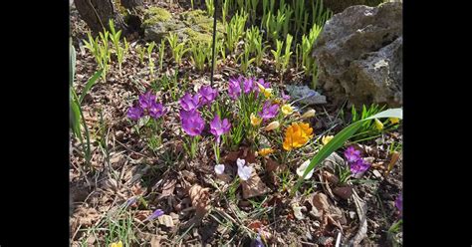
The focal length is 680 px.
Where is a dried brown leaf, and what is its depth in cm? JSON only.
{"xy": [199, 199], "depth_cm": 114.1}
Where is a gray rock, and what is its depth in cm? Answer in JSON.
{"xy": [179, 26], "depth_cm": 162.7}
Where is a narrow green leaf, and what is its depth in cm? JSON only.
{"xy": [343, 139], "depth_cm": 103.1}
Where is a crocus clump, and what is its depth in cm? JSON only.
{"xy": [146, 108], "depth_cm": 122.6}
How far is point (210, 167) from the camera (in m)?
1.206
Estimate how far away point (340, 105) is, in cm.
139.5
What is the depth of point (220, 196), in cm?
115.0
